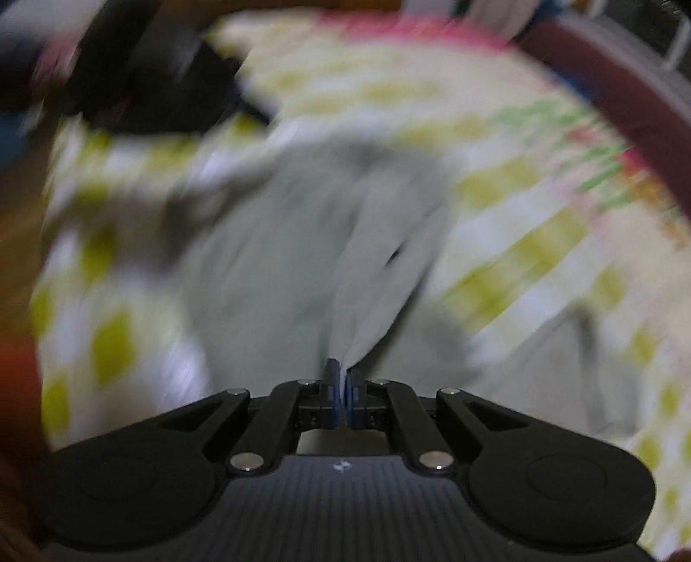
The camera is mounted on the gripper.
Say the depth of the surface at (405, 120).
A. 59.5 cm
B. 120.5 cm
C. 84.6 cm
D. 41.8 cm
D. 41.8 cm
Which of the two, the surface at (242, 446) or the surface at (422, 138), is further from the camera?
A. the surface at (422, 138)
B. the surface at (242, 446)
A. the surface at (422, 138)
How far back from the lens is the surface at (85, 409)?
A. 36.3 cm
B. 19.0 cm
B. 19.0 cm
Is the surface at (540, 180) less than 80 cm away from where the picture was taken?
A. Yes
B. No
A. Yes
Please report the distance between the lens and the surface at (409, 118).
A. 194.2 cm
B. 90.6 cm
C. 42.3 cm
C. 42.3 cm
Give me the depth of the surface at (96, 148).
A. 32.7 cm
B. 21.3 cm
A. 32.7 cm
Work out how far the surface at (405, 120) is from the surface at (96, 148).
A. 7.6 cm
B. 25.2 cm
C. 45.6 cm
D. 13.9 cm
C. 45.6 cm
